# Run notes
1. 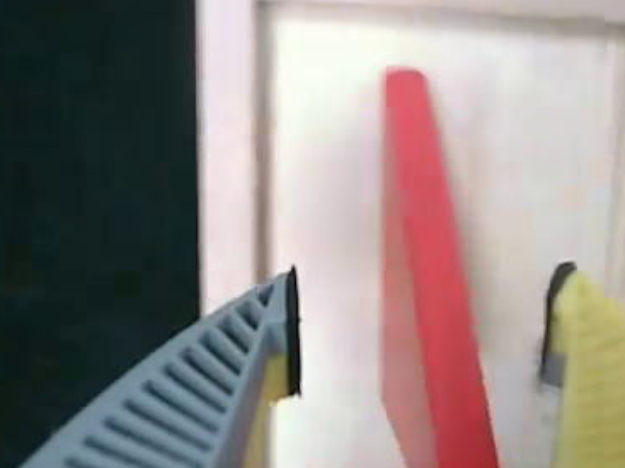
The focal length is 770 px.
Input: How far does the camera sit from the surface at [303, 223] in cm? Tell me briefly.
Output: The depth is 15.5 cm.
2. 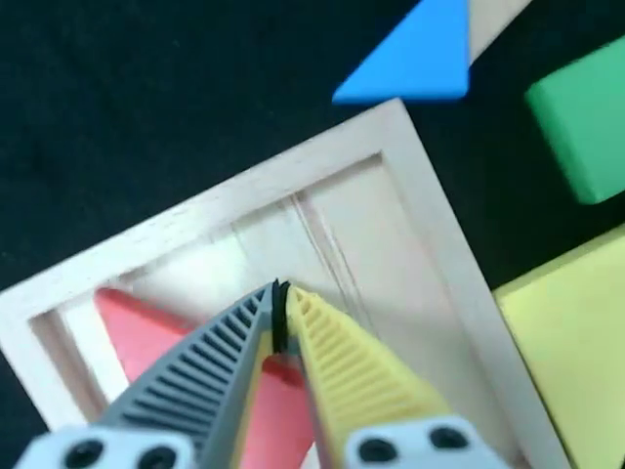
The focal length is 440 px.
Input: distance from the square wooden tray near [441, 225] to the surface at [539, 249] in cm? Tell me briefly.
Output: Around 3.1 cm.
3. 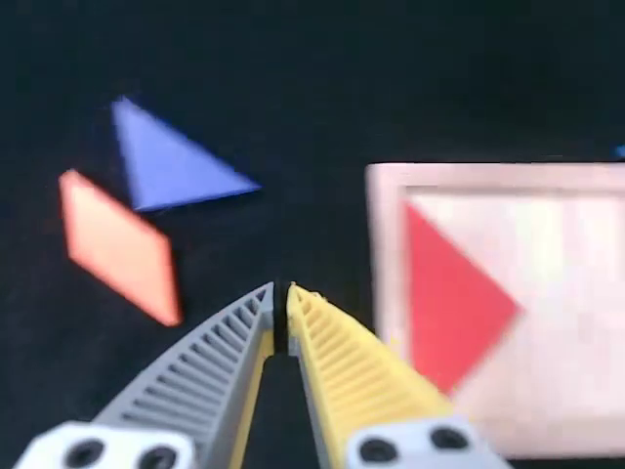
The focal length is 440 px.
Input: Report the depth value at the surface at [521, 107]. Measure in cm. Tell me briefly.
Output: The depth is 19.9 cm.
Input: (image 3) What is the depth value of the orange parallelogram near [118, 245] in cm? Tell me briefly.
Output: 18.5 cm.
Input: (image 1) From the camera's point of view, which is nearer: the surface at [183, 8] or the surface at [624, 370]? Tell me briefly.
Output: The nearer one is the surface at [624, 370].
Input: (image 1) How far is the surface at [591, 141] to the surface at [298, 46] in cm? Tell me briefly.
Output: The distance is about 6.4 cm.
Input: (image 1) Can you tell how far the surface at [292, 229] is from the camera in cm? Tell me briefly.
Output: It's 15.5 cm away.
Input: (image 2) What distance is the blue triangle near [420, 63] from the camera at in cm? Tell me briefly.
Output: About 11.8 cm.
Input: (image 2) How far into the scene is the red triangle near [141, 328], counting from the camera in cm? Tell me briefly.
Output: Roughly 11.9 cm.
